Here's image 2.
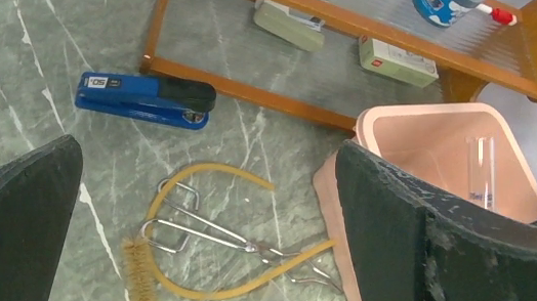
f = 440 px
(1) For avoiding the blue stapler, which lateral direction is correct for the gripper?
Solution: right
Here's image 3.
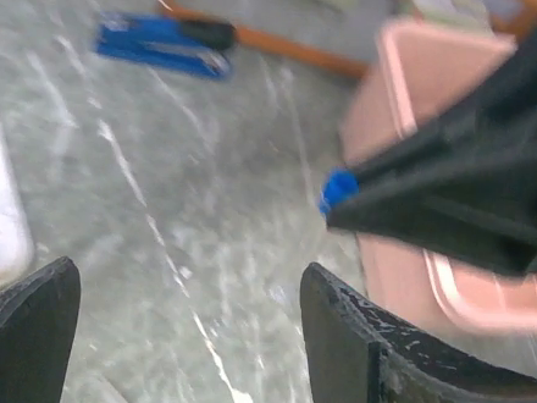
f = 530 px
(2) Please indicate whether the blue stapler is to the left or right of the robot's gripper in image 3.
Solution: left
